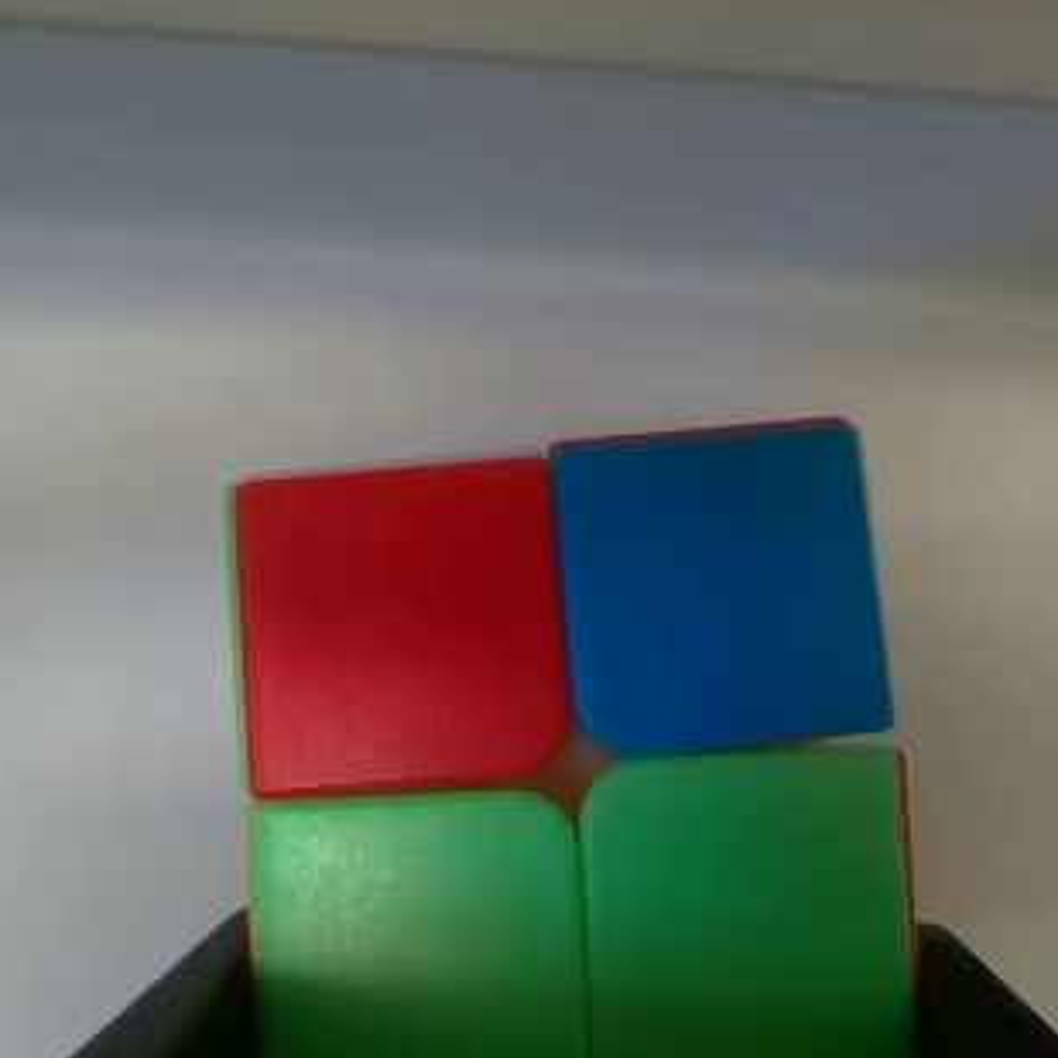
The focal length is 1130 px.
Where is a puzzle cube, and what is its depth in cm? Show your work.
Position in the image: (717, 542)
Edge pixels: (565, 603), (875, 574)
Size in the image = sqrt((875 - 565)^2 + (603 - 574)^2) = 311 px
True size ≈ 2.3 cm
Distance from the camera = focal length * true size / size in the image = 1130 * 2.3 / 311 = 8.4 cm
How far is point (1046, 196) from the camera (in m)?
0.210
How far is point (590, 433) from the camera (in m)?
0.183
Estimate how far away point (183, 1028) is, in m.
0.071
